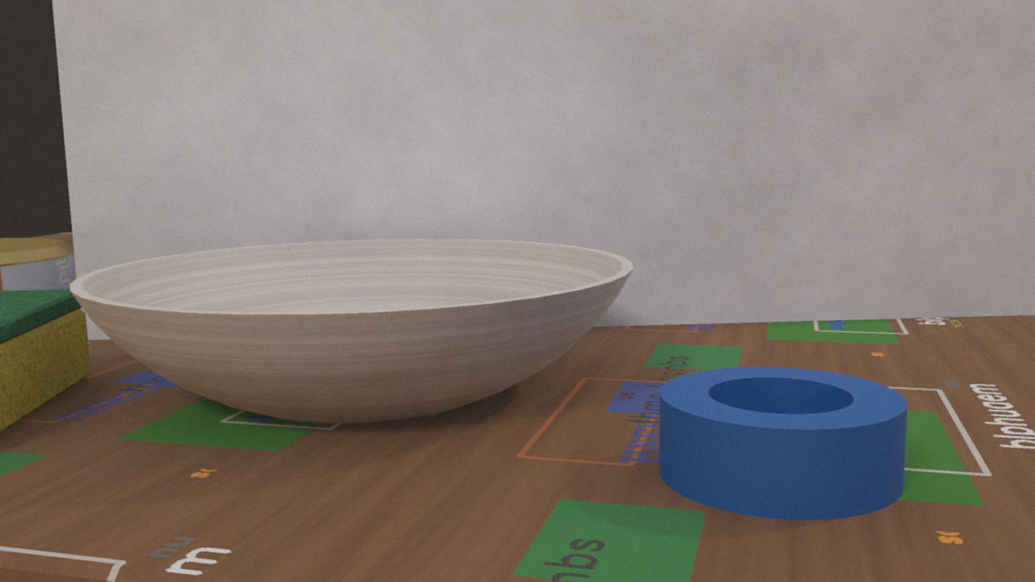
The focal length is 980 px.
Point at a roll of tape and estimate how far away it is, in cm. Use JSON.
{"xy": [783, 447], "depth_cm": 19.6}
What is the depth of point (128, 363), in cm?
34.9
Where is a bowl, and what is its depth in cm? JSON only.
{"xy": [358, 344], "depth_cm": 22.7}
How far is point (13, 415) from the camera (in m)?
0.270
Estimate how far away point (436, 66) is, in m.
0.383
